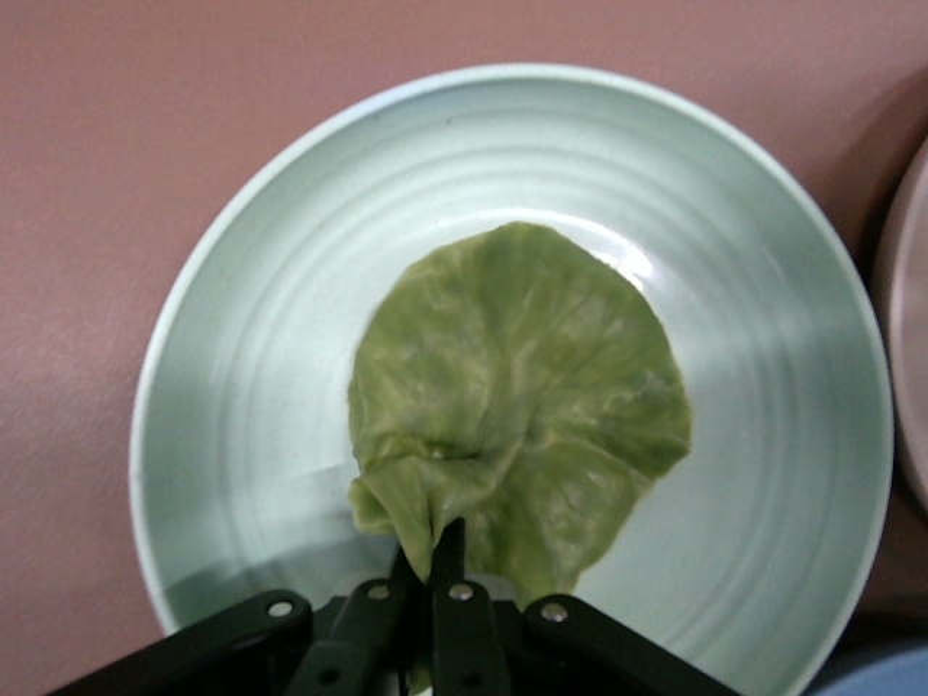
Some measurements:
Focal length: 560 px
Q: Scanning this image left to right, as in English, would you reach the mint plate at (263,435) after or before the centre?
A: before
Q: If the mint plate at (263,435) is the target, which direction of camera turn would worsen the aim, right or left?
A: right
